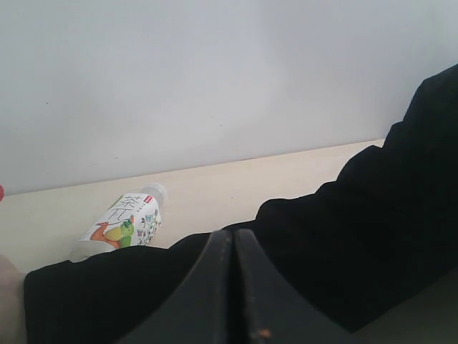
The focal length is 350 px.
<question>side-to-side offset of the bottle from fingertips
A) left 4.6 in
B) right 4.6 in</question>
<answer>A</answer>
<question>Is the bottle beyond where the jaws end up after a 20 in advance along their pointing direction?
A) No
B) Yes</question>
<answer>A</answer>
